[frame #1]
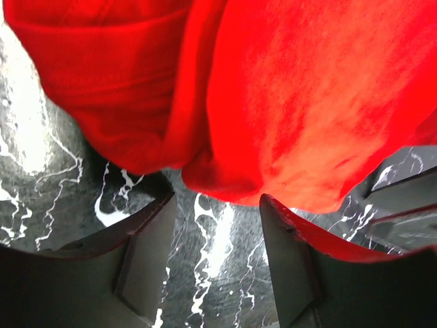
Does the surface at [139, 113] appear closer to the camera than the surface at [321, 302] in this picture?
no
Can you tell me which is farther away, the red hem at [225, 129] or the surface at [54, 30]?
the red hem at [225, 129]
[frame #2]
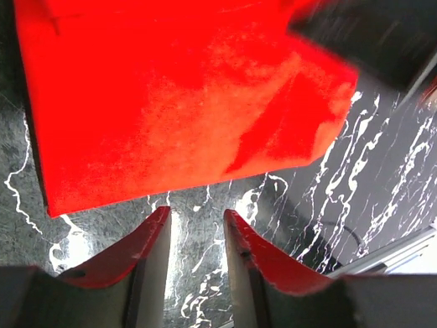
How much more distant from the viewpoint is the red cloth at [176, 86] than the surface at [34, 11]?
4.9 cm
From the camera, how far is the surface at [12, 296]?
3.1 cm
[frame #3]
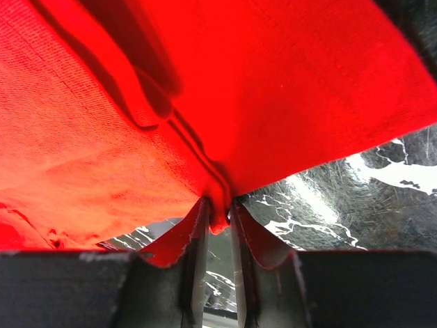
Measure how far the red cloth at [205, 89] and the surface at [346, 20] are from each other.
4.5 cm
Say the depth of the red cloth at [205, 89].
9.1 cm
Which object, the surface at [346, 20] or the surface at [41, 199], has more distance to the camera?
the surface at [41, 199]
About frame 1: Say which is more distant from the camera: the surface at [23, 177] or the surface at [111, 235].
the surface at [23, 177]
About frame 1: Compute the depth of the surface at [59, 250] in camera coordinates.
6.9 cm
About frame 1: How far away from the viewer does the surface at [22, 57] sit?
9.5 cm
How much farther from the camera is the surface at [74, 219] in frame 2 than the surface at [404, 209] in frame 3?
10.6 cm
